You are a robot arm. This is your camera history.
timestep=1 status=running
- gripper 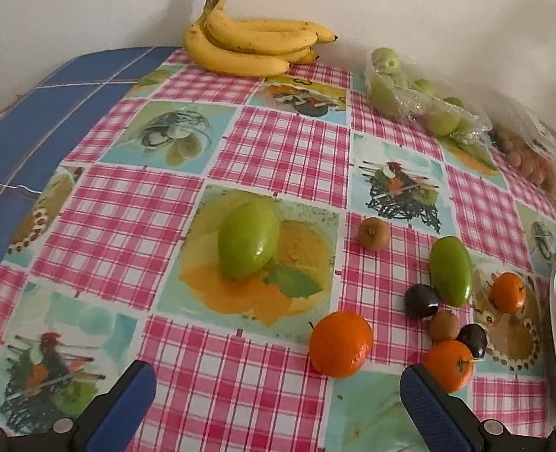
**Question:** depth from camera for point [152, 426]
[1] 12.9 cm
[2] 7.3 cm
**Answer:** [1] 12.9 cm

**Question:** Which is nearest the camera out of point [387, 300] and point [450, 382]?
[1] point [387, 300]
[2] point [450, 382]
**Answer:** [2] point [450, 382]

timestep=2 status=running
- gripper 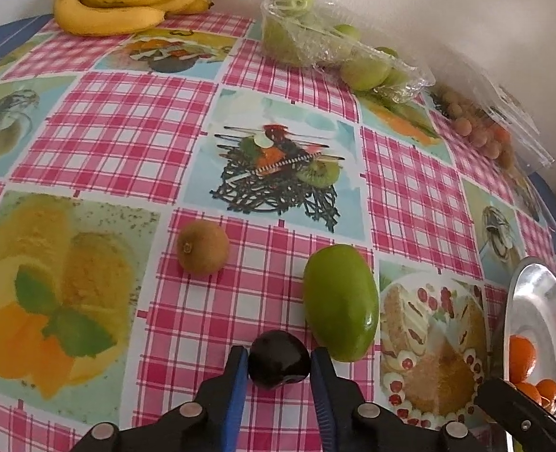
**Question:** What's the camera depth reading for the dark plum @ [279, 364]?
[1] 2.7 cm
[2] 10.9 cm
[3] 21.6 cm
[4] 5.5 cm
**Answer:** [2] 10.9 cm

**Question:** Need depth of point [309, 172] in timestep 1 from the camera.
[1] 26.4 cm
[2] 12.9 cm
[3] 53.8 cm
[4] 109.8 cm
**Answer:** [1] 26.4 cm

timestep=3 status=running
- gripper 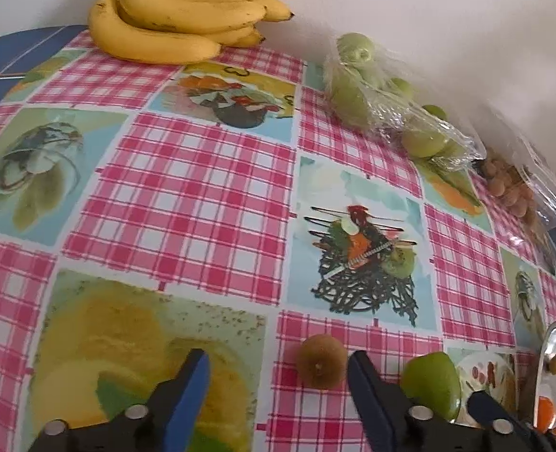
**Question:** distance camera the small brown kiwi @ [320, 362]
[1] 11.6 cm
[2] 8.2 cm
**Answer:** [1] 11.6 cm

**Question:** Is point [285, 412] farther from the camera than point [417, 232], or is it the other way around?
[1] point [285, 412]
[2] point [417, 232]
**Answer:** [2] point [417, 232]

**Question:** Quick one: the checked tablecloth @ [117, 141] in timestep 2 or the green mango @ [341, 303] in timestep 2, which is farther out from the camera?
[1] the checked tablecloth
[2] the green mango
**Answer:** [1] the checked tablecloth

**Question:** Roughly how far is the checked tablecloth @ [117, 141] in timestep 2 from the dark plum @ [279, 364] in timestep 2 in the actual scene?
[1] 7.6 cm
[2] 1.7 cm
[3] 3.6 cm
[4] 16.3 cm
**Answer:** [4] 16.3 cm

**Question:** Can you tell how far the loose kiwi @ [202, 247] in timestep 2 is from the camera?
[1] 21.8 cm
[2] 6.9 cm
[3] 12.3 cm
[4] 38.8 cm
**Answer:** [3] 12.3 cm

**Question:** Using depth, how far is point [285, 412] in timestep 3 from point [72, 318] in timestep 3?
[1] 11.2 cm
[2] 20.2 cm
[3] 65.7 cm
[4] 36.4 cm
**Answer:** [1] 11.2 cm

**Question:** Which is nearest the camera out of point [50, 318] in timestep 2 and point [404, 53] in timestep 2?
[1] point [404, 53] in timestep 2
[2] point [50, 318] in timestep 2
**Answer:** [2] point [50, 318] in timestep 2

